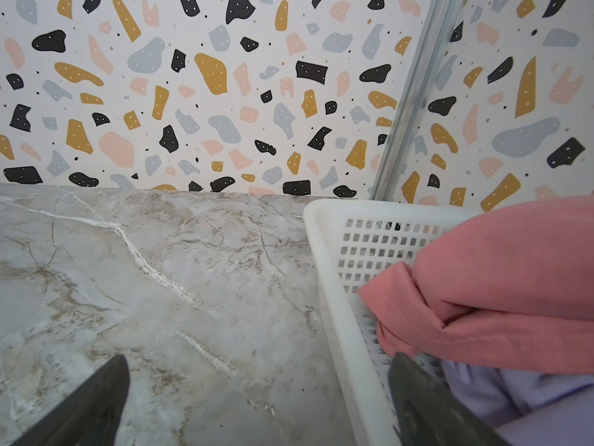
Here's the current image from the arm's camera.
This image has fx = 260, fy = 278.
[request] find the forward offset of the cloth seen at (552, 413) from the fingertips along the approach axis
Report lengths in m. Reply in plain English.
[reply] Approximately 0.027 metres.
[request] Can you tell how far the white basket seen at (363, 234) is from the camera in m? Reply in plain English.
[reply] Roughly 0.259 metres from the viewpoint.
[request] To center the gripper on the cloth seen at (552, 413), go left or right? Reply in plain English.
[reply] Pretty sure it's right.
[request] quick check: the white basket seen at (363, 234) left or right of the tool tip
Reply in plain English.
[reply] I'd say right.
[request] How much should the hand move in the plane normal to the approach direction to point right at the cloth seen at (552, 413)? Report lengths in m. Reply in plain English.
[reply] Shift 0.175 metres right and 0.080 metres down.
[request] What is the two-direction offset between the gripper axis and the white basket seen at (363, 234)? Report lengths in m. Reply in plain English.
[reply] Shift 0.105 metres right and 0.044 metres down.
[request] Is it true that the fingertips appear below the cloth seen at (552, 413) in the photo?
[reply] No.
